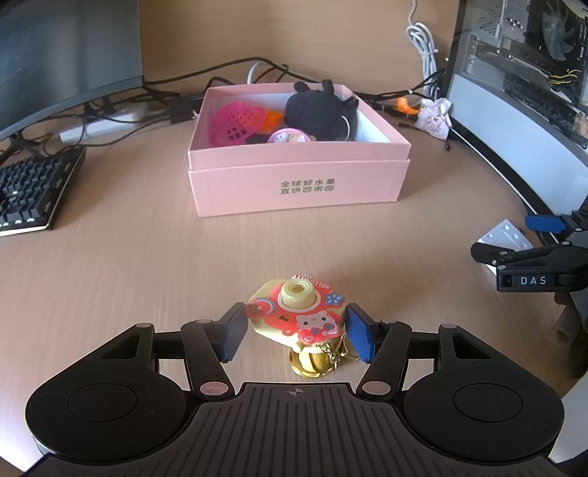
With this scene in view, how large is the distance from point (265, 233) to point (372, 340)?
0.152 m

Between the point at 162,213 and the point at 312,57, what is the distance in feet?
1.258

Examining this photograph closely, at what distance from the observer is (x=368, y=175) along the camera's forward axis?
0.796 feet

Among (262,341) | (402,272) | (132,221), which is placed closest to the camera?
(262,341)

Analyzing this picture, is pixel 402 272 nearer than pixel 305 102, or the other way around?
pixel 402 272

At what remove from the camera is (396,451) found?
0.039 m

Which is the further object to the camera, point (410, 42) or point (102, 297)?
point (410, 42)

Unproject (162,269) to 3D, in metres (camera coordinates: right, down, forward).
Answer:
(-0.105, 0.021, 0.204)

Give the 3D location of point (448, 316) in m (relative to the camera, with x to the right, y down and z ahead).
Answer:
(0.121, 0.058, 0.187)

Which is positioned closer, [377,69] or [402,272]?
[402,272]

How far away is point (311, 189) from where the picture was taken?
9.54 inches

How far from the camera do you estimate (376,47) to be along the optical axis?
1.326ft

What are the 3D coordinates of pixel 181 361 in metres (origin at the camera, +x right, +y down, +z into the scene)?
(-0.070, 0.074, 0.150)

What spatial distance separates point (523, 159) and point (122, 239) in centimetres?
49.8

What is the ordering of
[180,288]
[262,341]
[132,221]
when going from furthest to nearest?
[132,221], [180,288], [262,341]

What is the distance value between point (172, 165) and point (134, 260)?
15.0cm

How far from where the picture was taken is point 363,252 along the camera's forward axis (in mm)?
227

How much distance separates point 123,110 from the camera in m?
0.388

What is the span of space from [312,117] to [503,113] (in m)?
0.296

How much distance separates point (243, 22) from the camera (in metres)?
0.351

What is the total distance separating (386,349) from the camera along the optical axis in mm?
81

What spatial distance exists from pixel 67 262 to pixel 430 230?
35.8cm

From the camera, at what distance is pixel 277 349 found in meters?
0.168
